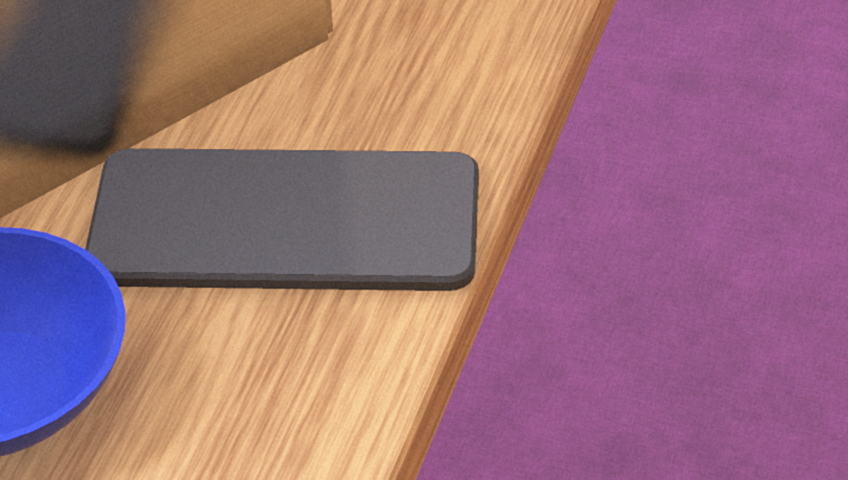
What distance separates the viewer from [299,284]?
87.3 centimetres

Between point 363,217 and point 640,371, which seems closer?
point 363,217

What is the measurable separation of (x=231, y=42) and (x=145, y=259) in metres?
0.12

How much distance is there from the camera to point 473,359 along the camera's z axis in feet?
6.22

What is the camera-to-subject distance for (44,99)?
0.89m

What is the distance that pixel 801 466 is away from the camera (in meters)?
1.80

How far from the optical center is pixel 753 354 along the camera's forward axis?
189.2cm

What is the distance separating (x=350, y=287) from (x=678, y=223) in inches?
45.96

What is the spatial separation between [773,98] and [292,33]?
1228 millimetres

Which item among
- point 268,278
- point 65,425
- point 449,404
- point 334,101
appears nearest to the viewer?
point 65,425

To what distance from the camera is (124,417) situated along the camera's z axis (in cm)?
83.1

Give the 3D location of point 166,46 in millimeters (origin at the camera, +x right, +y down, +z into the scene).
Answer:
(-109, -82, 920)

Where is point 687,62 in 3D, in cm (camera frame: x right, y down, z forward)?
(26.3, -17.7, 217.0)

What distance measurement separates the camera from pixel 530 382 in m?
1.88

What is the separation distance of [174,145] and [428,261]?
0.14 metres

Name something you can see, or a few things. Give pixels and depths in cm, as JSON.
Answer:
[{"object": "phone", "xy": [287, 219], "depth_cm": 89.4}]

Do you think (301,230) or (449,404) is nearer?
(301,230)

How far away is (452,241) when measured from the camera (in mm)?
882
